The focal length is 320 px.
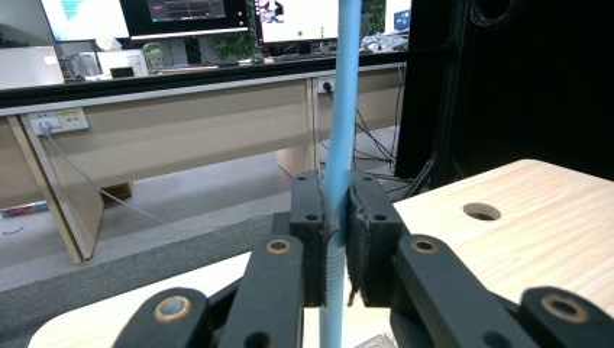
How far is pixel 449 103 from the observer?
1.35 meters

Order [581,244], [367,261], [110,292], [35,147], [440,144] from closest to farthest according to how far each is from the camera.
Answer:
[367,261], [581,244], [35,147], [110,292], [440,144]

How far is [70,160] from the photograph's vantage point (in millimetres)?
1269

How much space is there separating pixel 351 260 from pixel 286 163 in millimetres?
2098

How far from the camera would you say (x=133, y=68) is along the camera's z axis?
1.48 meters

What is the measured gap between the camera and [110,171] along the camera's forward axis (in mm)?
1362

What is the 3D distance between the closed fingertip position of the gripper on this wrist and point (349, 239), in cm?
2.6

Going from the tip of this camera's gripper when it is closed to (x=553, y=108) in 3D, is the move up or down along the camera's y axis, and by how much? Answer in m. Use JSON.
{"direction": "up", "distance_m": 0.231}

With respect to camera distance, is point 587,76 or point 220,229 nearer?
point 587,76

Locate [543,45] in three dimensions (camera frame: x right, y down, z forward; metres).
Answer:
(0.792, -0.430, 1.042)

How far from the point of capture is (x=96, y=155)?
131.0 centimetres

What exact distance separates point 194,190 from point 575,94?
1952 millimetres

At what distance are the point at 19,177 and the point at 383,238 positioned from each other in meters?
1.58

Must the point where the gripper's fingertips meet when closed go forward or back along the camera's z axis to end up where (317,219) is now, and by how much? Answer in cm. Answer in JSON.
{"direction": "back", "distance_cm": 3.2}

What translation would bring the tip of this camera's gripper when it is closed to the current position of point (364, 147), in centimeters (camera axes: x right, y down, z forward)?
(35.2, -17.9, 187.4)

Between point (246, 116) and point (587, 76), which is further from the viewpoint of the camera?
point (246, 116)

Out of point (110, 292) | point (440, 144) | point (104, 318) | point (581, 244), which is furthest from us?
point (440, 144)

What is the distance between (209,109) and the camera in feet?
4.72

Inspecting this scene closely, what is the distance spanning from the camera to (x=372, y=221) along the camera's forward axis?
76mm

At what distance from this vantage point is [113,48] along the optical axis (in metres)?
1.71

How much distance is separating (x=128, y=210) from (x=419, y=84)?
1.73 metres

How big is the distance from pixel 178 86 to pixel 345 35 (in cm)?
90.7

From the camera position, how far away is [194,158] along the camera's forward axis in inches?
59.45

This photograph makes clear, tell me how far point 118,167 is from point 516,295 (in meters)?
1.49

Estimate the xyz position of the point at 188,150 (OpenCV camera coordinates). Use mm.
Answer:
(-555, -114, 1477)

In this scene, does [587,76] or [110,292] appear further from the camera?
[110,292]

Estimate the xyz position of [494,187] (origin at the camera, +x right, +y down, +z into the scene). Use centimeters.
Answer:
(31.0, 2.2, 51.6)
